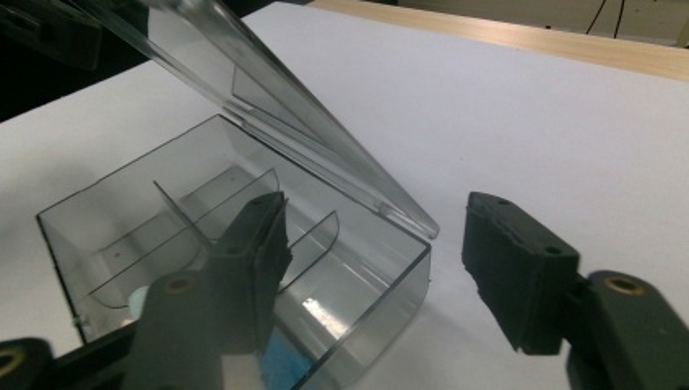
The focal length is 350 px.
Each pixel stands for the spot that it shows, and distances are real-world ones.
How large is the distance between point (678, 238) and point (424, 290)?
13.1 centimetres

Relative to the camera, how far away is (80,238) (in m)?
0.216

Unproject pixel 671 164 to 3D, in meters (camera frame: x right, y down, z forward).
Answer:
(0.193, -0.018, 0.206)

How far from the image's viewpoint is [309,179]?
0.193m

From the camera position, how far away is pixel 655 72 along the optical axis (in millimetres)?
309

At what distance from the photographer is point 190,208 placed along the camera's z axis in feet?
0.808

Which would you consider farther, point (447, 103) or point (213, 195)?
point (447, 103)

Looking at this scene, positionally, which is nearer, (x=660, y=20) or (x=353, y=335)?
(x=353, y=335)

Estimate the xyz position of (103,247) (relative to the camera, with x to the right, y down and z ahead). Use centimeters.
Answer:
(-15.8, 3.4, 23.1)

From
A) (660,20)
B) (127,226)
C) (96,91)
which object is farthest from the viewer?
(660,20)

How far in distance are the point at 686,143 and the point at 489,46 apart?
18.3 centimetres

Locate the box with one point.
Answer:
(366,299)

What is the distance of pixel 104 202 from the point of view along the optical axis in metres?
0.217

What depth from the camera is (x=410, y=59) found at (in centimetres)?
34.9

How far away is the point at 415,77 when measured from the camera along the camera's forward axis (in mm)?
323

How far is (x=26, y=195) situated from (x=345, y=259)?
28.4 cm

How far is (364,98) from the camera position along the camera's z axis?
1.023 feet

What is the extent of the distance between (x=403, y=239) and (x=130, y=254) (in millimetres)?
178
